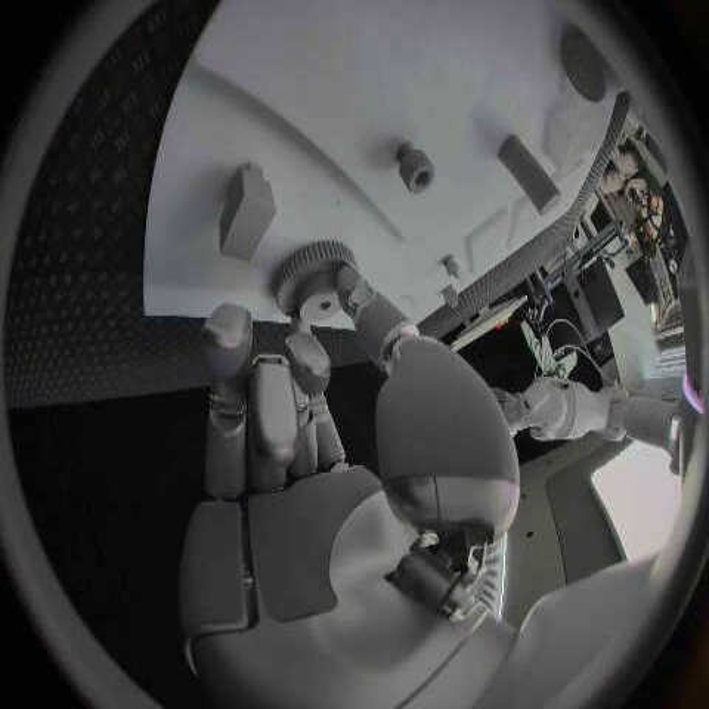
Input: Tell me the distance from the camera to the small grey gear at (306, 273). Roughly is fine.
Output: 0.11 m
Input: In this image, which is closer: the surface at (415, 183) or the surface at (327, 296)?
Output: The surface at (415, 183)
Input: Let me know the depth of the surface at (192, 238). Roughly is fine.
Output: 0.07 m
